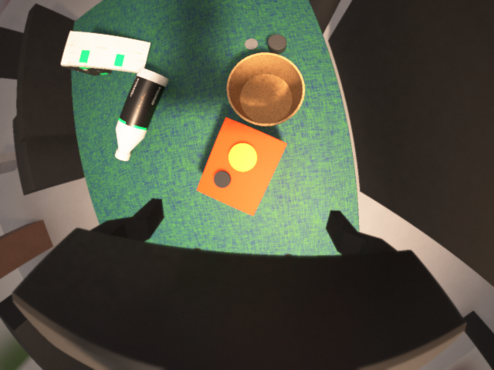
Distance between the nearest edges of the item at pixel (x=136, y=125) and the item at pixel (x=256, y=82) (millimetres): 121
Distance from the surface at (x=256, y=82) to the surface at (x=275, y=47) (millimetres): 69
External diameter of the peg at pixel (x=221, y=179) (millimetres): 24
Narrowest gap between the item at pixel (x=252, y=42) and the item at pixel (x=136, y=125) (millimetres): 145
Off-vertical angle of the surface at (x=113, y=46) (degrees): 42
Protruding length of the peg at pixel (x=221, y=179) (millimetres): 6
